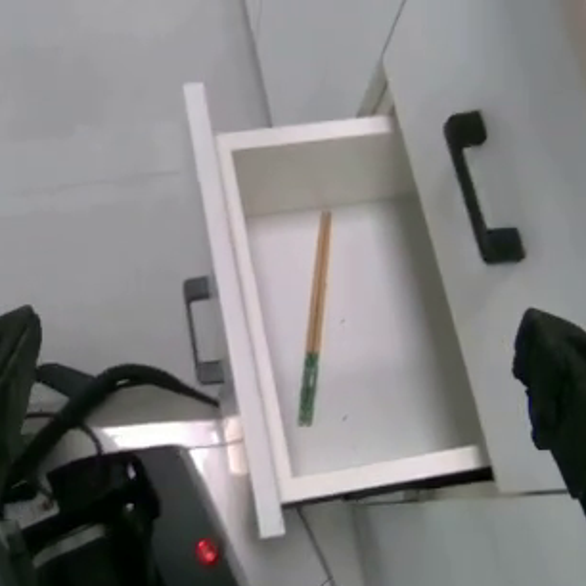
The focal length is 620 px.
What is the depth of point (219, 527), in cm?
71.7
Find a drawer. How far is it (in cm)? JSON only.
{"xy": [391, 435], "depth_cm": 61.9}
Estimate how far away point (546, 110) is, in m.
0.323
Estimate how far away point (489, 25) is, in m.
0.364
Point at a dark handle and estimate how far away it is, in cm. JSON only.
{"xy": [498, 240], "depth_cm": 36.8}
